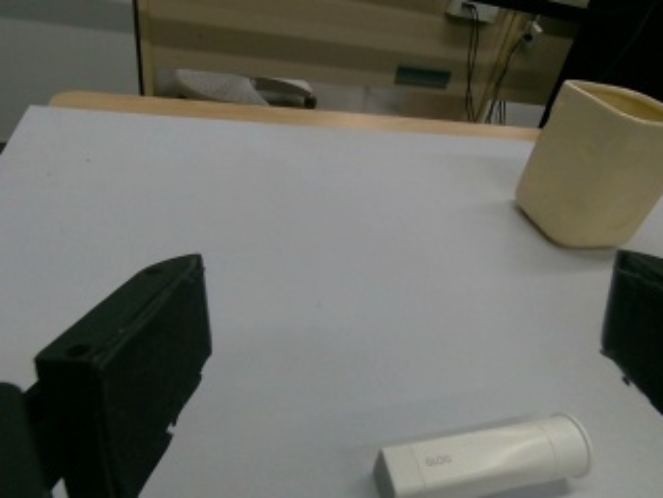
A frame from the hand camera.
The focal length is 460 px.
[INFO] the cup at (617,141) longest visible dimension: 140 millimetres
